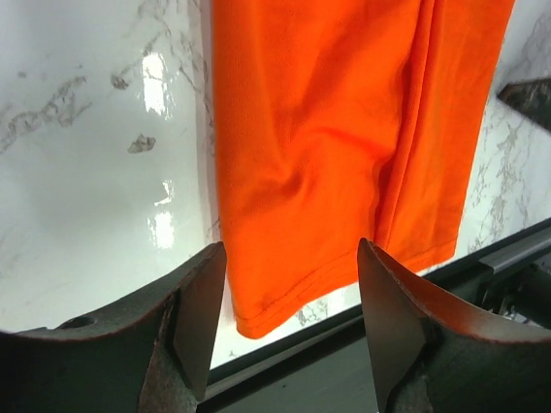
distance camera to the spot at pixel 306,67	18 centimeters
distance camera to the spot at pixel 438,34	20 centimeters
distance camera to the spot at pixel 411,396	8 centimeters
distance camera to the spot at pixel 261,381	26 centimeters
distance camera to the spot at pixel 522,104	25 centimeters
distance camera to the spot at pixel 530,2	27 centimeters
